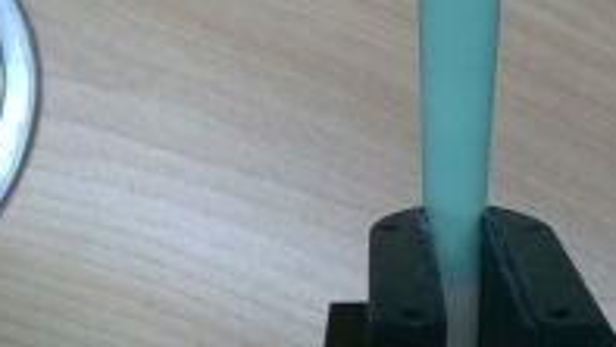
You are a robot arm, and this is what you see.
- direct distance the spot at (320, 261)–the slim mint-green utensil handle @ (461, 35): 121 mm
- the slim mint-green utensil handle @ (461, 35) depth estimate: 82 mm
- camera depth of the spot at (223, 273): 197 mm
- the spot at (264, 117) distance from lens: 212 mm
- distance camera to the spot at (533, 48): 210 mm
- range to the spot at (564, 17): 213 mm
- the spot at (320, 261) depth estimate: 195 mm
